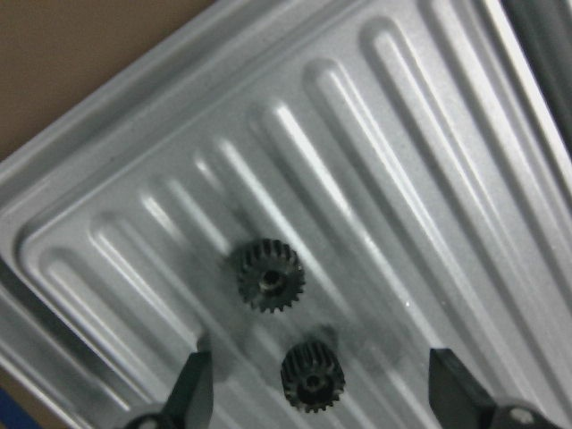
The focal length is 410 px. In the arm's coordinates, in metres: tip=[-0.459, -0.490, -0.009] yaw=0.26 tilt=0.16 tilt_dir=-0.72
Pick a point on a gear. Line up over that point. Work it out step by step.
Gear: pixel (313, 374)
Spot straight below the gripper: (319, 367)
Gap right in the picture: about -0.005 m
Gap up in the picture: about 0.008 m
Picture right, in the arm's axes = (cos(yaw), sin(yaw)) = (cos(0.26), sin(0.26)) = (0.966, 0.257)
Picture up, in the arm's axes = (-sin(yaw), cos(yaw)) = (-0.257, 0.966)
Move = gap right * picture right + gap up * picture up = -0.005 * (0.966, 0.257) + 0.008 * (-0.257, 0.966) = (-0.007, 0.006) m
Goal = tip + move = (-0.459, -0.490) + (-0.007, 0.006) = (-0.466, -0.484) m
Distance to move = sqrt((-0.007)^2 + 0.006^2) = 0.009 m
Lined up before the move (within 0.02 m)? 0.009 < 0.02, so yes
